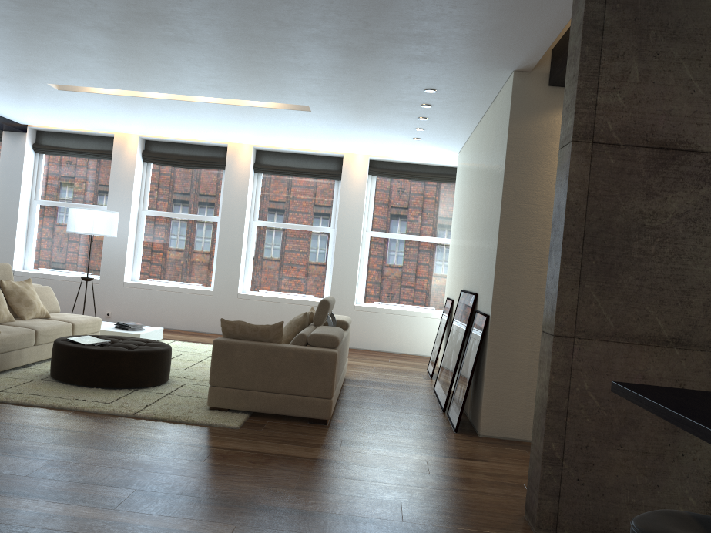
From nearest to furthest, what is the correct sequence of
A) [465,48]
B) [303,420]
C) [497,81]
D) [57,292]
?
[465,48] < [303,420] < [497,81] < [57,292]

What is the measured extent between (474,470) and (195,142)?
7.79 metres

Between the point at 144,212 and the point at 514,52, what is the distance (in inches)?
299

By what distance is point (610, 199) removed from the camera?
353 cm

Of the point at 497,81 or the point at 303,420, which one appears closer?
the point at 303,420

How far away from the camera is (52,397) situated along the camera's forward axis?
17.4 ft

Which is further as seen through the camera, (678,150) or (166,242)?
(166,242)

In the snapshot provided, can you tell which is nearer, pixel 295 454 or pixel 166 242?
pixel 295 454

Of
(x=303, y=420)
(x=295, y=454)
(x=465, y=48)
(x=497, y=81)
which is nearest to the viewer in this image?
(x=295, y=454)

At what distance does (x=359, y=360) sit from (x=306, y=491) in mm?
5601

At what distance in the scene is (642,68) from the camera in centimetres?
353

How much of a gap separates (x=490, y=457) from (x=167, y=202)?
7756 millimetres

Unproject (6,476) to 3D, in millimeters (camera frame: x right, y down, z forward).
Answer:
(-1833, 1103, 3568)

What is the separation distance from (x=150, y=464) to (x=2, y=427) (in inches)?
47.2

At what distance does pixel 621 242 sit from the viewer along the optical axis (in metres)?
3.53

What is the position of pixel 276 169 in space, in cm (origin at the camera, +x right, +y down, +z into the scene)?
(-126, -156, 1089)

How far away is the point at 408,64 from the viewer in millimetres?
5680

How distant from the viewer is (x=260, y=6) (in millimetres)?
4672

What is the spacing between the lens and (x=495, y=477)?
449 centimetres

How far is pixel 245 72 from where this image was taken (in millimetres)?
6409

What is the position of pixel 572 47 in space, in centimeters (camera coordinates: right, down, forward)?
(118, -119, 371)

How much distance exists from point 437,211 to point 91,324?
5.60m

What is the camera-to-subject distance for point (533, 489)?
3.66 metres
